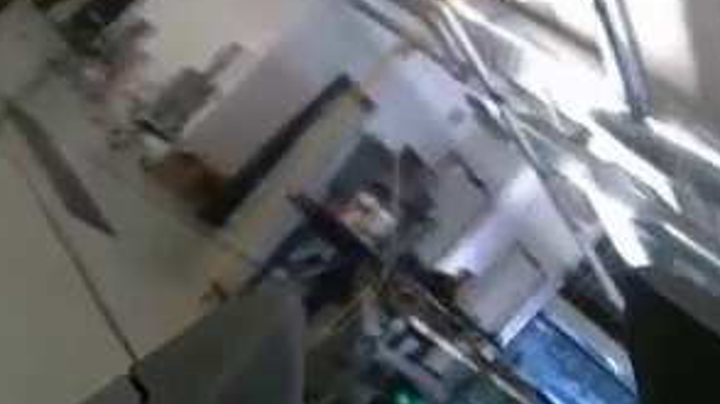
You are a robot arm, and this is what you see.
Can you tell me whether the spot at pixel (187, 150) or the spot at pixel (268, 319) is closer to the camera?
the spot at pixel (268, 319)
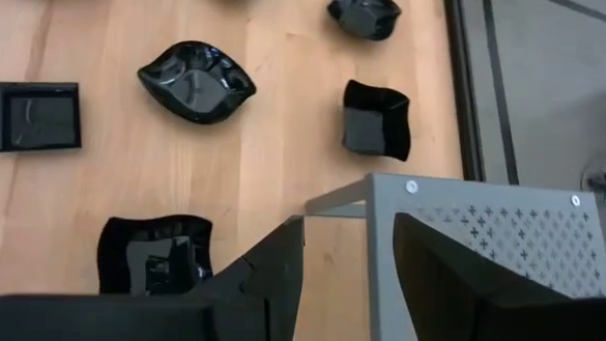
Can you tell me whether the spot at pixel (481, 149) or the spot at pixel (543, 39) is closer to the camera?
the spot at pixel (481, 149)
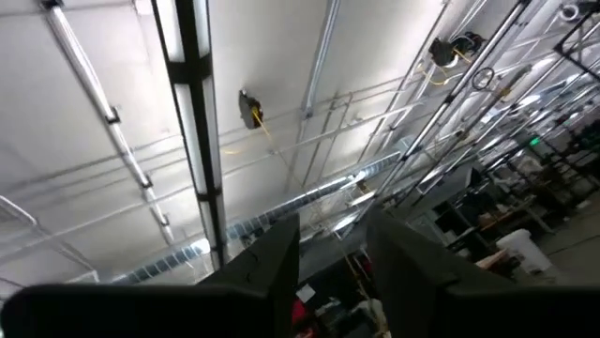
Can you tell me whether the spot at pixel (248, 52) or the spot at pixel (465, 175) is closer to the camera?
the spot at pixel (248, 52)
